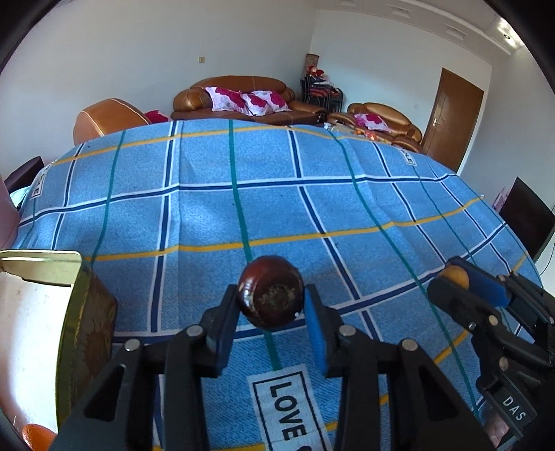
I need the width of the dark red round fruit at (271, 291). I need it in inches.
approximately 1.4 in
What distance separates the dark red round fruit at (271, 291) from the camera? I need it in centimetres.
approximately 10.5 cm
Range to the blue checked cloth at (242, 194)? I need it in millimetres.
approximately 224 mm
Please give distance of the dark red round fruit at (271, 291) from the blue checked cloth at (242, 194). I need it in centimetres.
approximately 14.3 cm
